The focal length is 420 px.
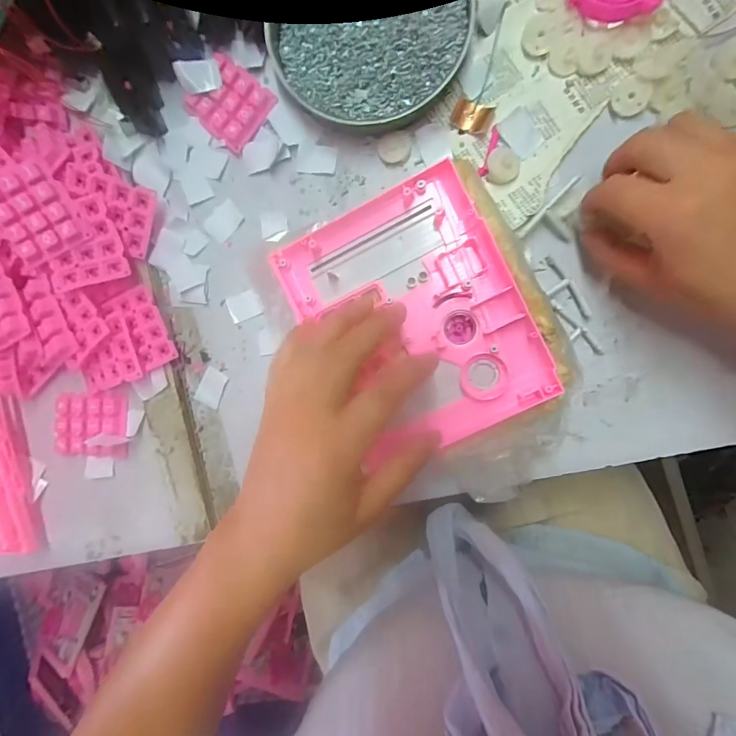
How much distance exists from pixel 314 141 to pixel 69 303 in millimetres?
213

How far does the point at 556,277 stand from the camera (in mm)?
295

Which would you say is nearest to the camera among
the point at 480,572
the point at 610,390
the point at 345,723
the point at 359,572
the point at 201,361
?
the point at 345,723

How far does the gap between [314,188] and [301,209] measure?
0.060 ft

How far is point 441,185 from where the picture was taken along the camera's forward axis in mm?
264

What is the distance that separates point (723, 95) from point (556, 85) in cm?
10.7

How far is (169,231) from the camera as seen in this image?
0.32m

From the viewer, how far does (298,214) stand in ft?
1.04

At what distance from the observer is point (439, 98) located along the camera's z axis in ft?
0.97

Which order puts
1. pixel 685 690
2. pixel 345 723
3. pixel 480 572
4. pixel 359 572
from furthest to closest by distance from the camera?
pixel 359 572 → pixel 480 572 → pixel 345 723 → pixel 685 690

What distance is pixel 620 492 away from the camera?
37.7 cm

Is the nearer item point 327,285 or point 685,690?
point 685,690

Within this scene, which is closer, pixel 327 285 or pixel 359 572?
pixel 327 285

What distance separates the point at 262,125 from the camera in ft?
1.02

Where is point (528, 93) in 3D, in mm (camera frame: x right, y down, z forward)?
(111, -190, 291)

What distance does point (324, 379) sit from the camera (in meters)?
0.23

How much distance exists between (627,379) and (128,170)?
39.9 centimetres

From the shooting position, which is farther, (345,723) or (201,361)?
(201,361)

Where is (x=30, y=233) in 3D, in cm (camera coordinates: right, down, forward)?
(-23.3, -9.3, 29.0)

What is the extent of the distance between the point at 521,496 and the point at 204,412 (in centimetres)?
27.6

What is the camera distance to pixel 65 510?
35.0 cm

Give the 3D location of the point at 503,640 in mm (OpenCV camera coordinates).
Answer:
(69, 139, 214)

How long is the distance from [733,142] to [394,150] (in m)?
0.19
